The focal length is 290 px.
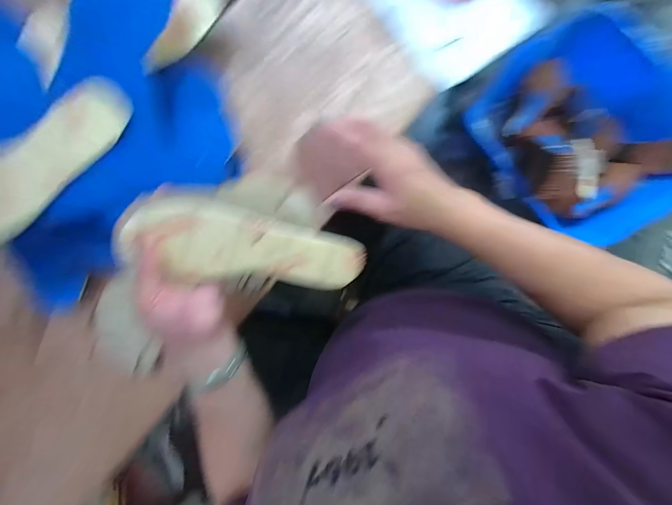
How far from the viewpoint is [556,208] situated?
0.781 meters

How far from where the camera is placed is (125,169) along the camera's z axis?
1.114 ft

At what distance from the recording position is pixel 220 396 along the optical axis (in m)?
0.319

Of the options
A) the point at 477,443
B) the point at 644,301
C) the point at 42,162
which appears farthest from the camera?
the point at 42,162

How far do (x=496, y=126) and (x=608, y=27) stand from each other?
380 mm

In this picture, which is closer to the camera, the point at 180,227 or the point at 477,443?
the point at 477,443

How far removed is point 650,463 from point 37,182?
51.2 cm

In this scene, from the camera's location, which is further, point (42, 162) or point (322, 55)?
point (322, 55)

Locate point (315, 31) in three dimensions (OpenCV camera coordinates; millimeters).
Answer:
(-26, -281, 370)

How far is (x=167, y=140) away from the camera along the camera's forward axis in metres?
0.347

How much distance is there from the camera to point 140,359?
0.372m

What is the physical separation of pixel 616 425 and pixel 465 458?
7.3 centimetres

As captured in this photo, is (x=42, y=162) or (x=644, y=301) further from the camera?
(x=42, y=162)

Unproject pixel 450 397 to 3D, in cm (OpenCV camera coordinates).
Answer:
(7.2, 9.1, 18.1)

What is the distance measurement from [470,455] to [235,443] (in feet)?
1.001

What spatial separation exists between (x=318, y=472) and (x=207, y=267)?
7.78 inches

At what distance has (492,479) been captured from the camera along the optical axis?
0.474 feet

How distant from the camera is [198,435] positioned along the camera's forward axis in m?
0.332

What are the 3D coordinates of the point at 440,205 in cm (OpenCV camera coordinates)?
(9.6, -4.3, 26.7)

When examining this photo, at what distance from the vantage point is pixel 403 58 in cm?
36.3

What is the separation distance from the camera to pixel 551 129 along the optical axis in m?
0.895

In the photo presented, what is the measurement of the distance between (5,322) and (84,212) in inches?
9.75

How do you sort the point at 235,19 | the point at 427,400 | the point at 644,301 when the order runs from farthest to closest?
the point at 235,19
the point at 644,301
the point at 427,400
